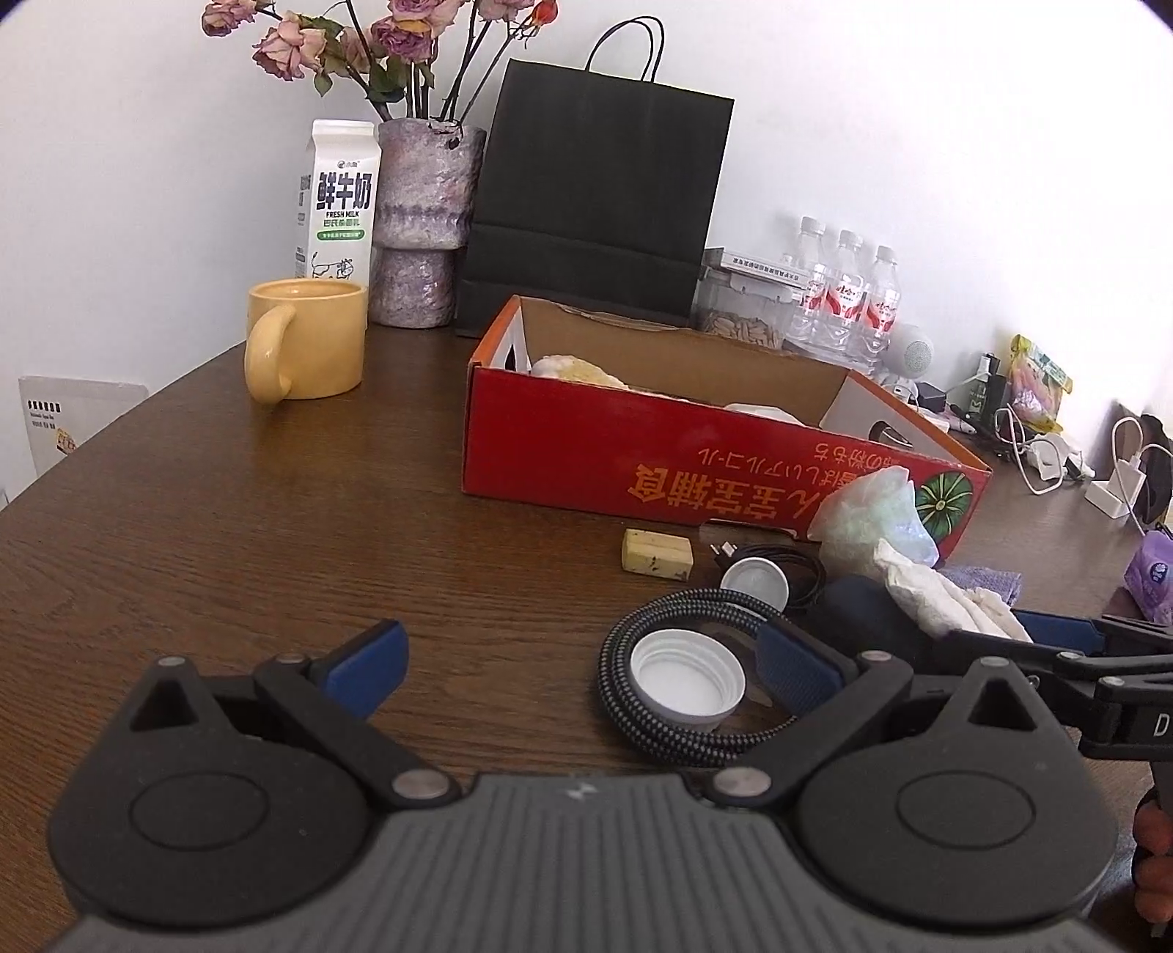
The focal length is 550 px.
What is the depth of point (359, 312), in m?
0.36
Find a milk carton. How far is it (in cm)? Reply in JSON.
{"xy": [338, 197], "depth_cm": 44.9}
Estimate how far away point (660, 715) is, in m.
0.16
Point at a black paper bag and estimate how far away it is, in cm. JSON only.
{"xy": [594, 191], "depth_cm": 51.8}
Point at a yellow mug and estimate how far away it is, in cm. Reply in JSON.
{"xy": [307, 336], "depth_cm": 33.3}
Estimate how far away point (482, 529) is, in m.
0.26
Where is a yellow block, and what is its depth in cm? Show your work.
Pixel: (656, 550)
Opposite edges: (621, 549), (692, 561)
Apparent span = √((692 − 621)² + (561 − 549)²) = 72 px
Real span ≈ 3.3 cm
Distance = focal length × real span ÷ apparent span = 550 × 3.3 ÷ 72 = 25.2 cm
